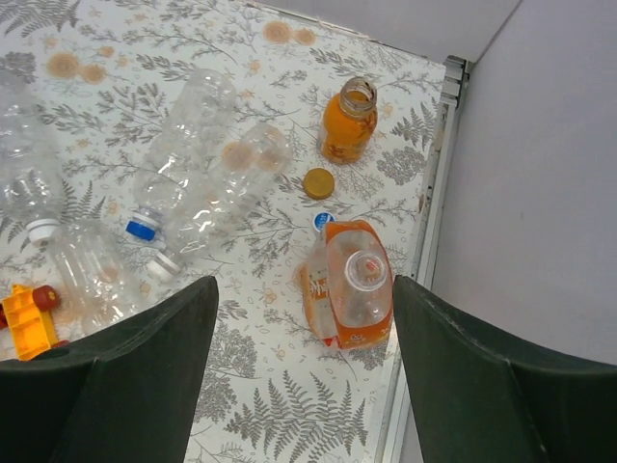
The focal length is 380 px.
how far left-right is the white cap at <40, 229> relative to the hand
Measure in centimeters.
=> 28.6 centimeters to the left
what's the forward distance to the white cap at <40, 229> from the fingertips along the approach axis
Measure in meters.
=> 0.179 meters
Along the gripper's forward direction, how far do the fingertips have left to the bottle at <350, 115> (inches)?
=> 11.1 inches
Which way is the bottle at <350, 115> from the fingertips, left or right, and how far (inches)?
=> 1.8 inches to the right
